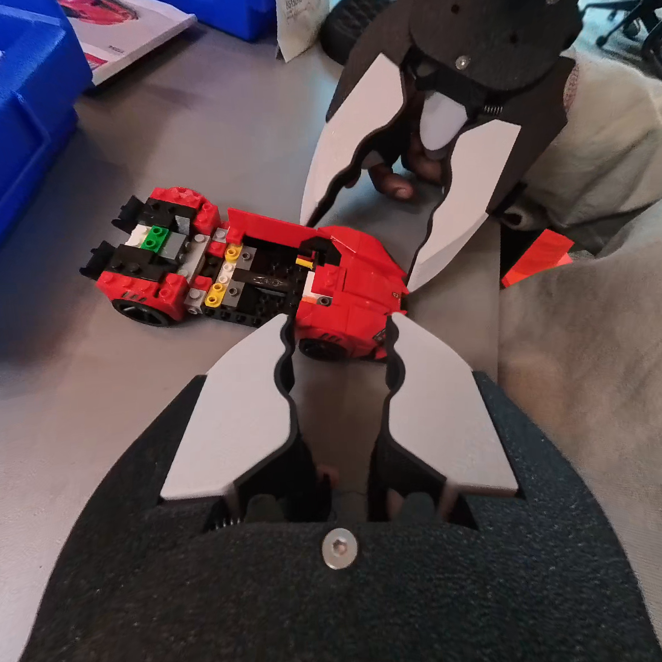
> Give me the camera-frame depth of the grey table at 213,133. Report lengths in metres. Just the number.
0.229
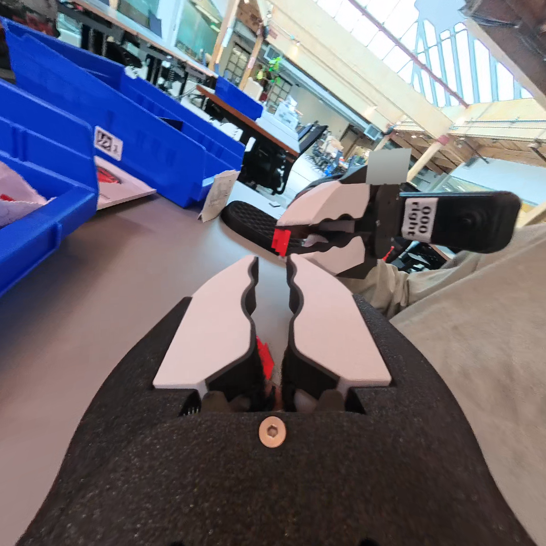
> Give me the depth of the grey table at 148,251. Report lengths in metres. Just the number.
0.263
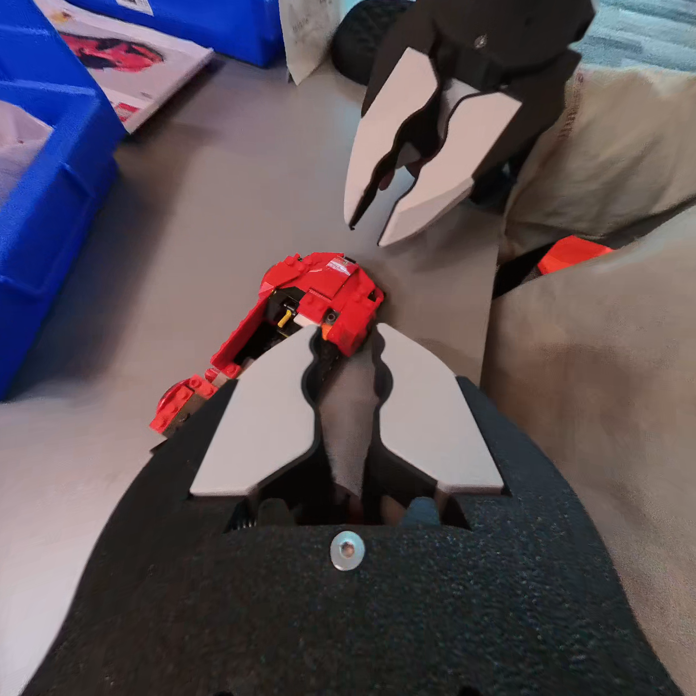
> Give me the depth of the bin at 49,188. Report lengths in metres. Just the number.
0.161
